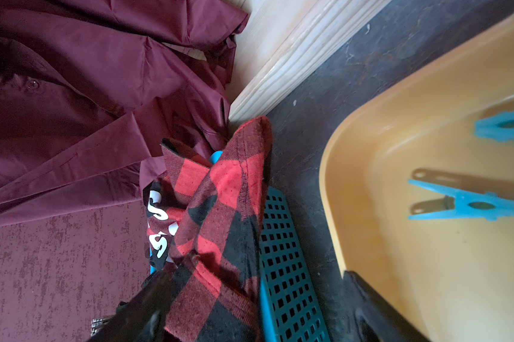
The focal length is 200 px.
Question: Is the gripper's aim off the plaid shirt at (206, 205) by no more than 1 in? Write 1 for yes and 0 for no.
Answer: 0

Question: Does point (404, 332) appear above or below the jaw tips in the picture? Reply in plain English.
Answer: Point (404, 332) appears below the jaw tips in the picture.

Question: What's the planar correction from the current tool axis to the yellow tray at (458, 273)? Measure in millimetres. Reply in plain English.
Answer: The in-plane displacement from the gripper axis to the yellow tray at (458, 273) amounts to 142 mm right and 35 mm down.

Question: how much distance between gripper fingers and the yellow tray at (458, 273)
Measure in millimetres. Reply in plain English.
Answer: The gap between the jaw tips and the yellow tray at (458, 273) is about 150 mm.

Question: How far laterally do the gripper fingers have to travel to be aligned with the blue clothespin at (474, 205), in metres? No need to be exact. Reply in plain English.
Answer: To line the gripper up with the blue clothespin at (474, 205), it needs to move 0.15 m right.

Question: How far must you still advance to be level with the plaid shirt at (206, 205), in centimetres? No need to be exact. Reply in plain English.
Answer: The forward offset of the plaid shirt at (206, 205) from the gripper's fingertips along the gripper's axis is 9 cm.

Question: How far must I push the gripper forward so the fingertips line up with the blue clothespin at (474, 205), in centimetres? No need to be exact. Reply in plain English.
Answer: Moving straight along its axis, the tool tip reaches the level of the blue clothespin at (474, 205) after 5 cm.

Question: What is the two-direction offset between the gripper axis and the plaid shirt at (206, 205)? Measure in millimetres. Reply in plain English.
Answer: The alignment correction needed for the plaid shirt at (206, 205) in the tool frame is 46 mm left and 24 mm down.

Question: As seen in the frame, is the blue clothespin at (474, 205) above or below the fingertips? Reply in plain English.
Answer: In the frame, the blue clothespin at (474, 205) is above the fingertips.

